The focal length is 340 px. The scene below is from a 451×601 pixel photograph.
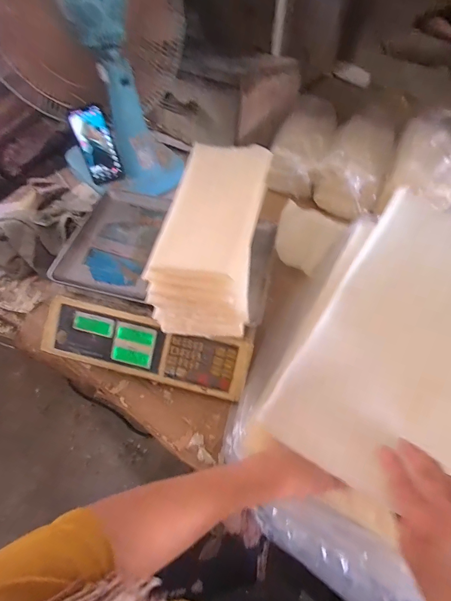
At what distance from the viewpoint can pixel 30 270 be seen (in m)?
0.672

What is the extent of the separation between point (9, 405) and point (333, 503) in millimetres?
965

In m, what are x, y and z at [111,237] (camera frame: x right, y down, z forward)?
(-0.198, -0.109, 0.582)

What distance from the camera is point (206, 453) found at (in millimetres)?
508

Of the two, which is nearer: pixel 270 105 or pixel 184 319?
pixel 184 319

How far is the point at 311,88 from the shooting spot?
1.240 m

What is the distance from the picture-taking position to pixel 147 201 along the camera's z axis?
0.656 meters

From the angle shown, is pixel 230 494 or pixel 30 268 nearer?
pixel 230 494

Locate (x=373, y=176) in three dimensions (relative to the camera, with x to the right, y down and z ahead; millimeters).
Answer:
(310, -260, 708)

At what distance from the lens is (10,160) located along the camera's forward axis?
1509mm

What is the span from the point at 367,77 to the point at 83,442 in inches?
57.70

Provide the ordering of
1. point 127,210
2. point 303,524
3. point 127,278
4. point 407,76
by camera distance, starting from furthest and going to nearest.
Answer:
point 407,76
point 127,210
point 127,278
point 303,524

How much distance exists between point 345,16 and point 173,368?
48.69 inches

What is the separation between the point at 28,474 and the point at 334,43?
1.621 meters

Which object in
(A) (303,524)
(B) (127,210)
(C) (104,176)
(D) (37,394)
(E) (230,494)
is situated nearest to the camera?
(E) (230,494)

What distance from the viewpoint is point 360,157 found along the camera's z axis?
747mm

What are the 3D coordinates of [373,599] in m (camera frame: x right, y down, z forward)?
(0.189, 0.381, 0.430)

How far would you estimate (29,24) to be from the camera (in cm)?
69.9

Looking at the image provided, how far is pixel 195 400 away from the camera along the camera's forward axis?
544 millimetres

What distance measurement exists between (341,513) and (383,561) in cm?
7.1

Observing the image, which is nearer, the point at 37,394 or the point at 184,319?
the point at 184,319

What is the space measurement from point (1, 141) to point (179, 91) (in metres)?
1.024

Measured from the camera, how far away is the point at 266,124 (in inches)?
33.36
